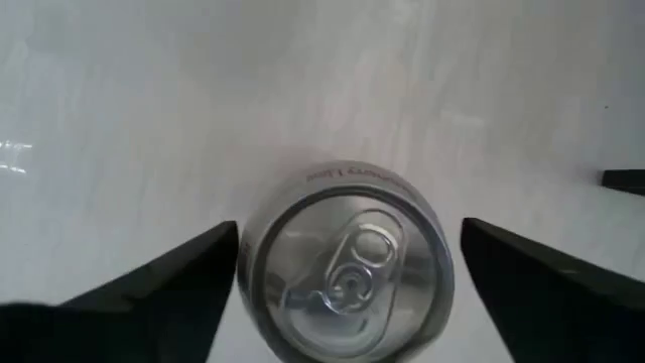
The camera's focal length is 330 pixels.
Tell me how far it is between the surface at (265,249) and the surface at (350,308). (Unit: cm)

About 3.0 cm.

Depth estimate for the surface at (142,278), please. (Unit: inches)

The surface at (142,278) sits about 2.6 in away.

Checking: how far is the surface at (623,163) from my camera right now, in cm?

That's 21.0 cm.

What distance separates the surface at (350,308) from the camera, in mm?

Estimated at 94 mm.

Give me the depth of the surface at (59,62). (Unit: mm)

Its depth is about 192 mm.

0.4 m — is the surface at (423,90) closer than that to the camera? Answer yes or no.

Yes.

